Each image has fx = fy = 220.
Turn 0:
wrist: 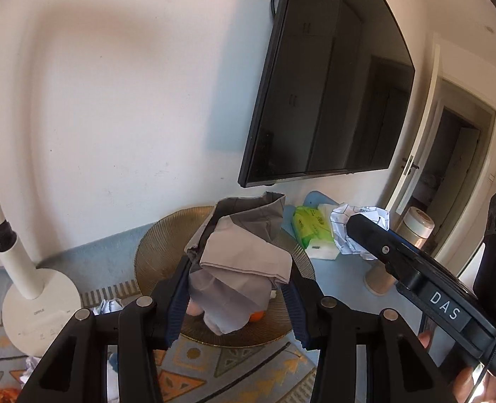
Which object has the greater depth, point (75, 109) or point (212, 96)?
point (212, 96)
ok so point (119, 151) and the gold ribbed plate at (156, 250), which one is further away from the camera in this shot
gold ribbed plate at (156, 250)
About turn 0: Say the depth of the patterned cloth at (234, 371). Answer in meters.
0.219
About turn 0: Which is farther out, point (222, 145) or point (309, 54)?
point (222, 145)
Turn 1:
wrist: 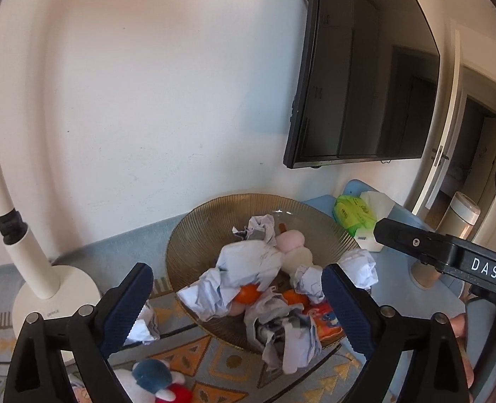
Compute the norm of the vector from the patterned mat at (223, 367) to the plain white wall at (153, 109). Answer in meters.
0.318
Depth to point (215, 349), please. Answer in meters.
0.206
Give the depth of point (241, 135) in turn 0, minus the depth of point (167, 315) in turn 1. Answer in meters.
0.167
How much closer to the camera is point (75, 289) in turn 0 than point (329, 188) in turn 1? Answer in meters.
0.351
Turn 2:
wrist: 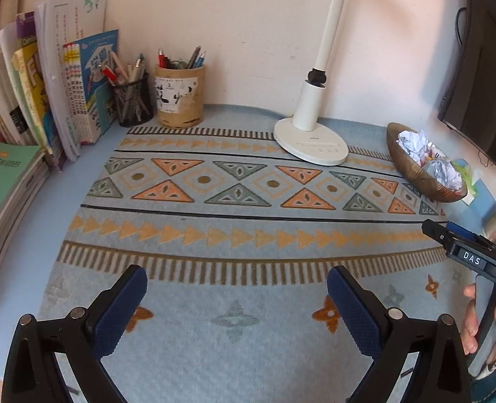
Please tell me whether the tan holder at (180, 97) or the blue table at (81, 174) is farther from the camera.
tan holder
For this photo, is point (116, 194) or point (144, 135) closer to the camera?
point (116, 194)
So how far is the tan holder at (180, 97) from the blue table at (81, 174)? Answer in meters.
0.216
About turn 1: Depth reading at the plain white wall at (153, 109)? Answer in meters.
0.236
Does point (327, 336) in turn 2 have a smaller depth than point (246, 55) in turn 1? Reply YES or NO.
YES
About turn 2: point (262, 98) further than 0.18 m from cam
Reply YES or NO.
YES
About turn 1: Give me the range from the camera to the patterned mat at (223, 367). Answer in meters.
0.188
